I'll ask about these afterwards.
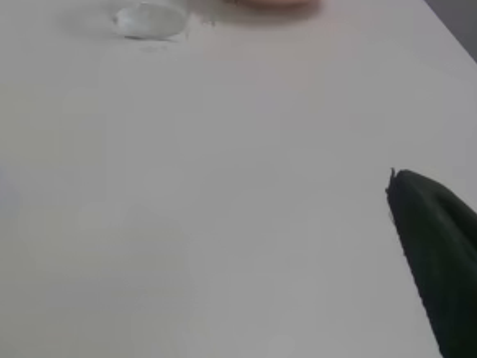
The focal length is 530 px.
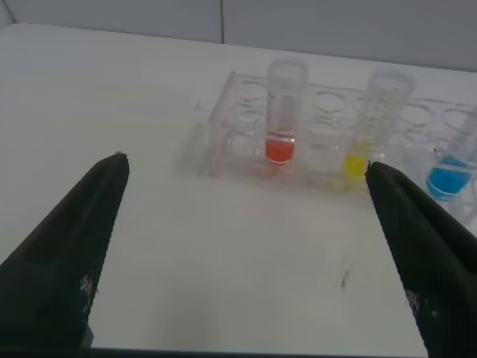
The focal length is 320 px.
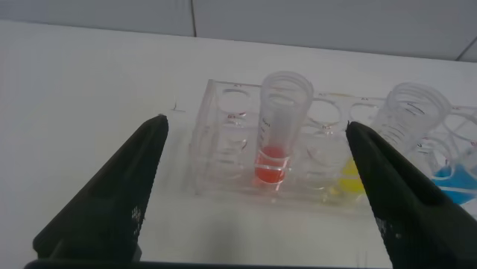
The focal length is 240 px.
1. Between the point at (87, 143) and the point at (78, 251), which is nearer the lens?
the point at (78, 251)
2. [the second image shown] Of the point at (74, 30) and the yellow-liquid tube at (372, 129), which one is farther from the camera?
the point at (74, 30)
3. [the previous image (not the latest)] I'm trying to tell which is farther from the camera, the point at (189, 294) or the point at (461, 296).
the point at (189, 294)
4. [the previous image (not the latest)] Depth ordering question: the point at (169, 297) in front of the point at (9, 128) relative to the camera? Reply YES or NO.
YES
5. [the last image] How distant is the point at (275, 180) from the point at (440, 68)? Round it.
roughly 32 cm
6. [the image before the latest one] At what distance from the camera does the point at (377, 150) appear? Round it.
roughly 28 cm
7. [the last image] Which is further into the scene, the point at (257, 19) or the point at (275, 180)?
the point at (257, 19)
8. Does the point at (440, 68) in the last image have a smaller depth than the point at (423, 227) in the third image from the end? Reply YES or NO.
NO
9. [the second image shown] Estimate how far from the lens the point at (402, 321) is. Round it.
roughly 25 cm
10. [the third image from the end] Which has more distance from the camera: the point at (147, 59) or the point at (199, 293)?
the point at (147, 59)
